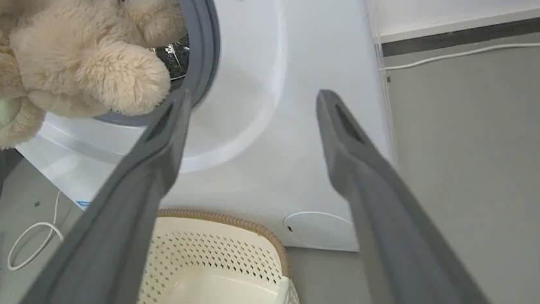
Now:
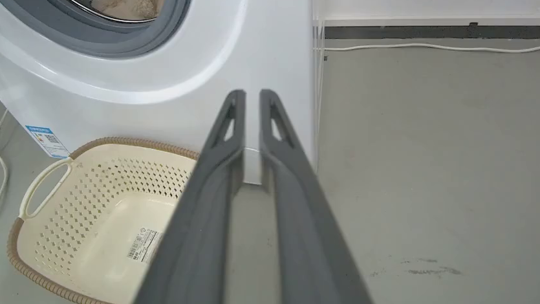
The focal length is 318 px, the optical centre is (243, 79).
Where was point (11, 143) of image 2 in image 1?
[68, 218]
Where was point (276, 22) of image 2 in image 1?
[327, 64]
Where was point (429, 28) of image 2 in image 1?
[508, 25]
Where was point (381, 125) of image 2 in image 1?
[476, 154]
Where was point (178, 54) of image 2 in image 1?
[216, 114]
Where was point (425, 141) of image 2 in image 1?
out of view
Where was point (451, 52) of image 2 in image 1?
out of view
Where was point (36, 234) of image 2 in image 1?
out of view
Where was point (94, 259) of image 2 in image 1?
out of view
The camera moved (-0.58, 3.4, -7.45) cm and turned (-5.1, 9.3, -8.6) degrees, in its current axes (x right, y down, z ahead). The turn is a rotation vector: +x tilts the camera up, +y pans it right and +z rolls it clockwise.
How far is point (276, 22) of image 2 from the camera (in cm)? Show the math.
In image 1: (327, 64)
Lens distortion: small
Corrected for the turn = (327, 64) rotated by (5.1, -9.3, 8.6) degrees = (277, 45)
Parallax in y = 45 - 22 = 23 px
Pixels from centre = 45 - 79 = -34 px
Depth = (focal length × move down - pixels from centre × move ahead) / parallax = (318 × 3.4 - (-34) × (-7.45)) / 23 = (1081.2 - 253.3) / 23 = 827.9 / 23 = 36.0 cm
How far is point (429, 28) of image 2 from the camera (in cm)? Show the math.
In image 1: (508, 25)
Lens distortion: too large to triangulate
Depth ≈ 86.6 cm
